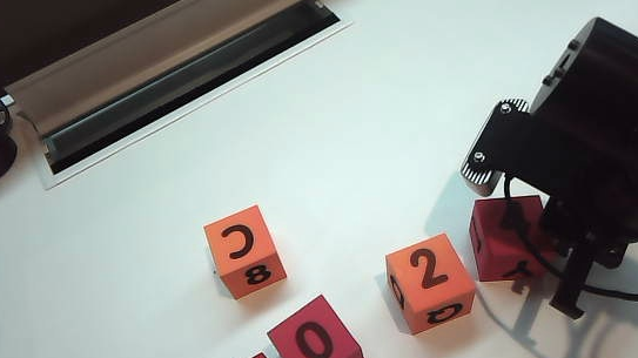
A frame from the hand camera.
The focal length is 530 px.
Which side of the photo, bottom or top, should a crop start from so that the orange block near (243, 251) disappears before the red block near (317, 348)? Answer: top
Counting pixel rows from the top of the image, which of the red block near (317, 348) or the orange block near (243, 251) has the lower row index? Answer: the orange block
